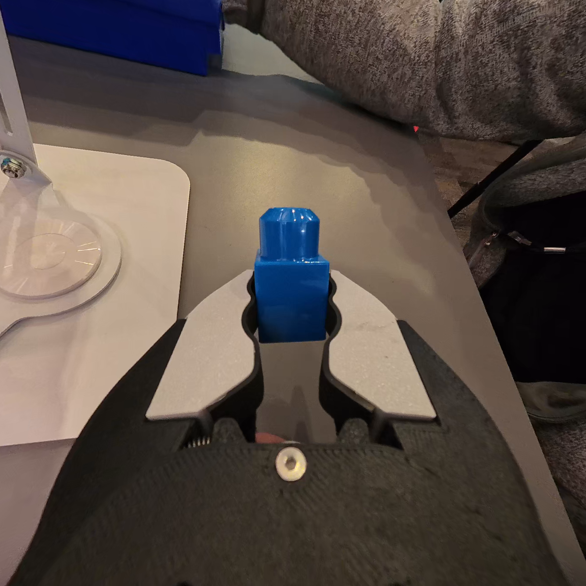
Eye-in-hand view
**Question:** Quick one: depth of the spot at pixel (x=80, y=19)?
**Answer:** around 0.243 m

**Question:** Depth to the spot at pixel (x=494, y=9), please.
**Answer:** around 0.235 m

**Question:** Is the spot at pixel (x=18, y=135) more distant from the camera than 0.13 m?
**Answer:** yes

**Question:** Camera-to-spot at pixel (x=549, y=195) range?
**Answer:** around 0.261 m

